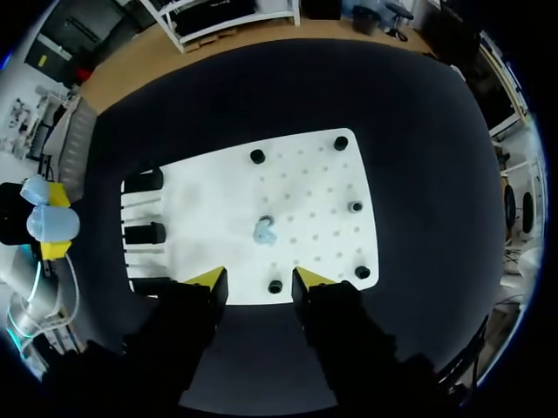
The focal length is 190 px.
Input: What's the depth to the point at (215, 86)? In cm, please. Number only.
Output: 20
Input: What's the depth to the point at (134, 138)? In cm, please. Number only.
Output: 22
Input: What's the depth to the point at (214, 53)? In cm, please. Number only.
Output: 21
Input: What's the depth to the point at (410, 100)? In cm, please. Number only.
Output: 16
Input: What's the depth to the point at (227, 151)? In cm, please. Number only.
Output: 18
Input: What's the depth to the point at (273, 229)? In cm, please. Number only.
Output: 17
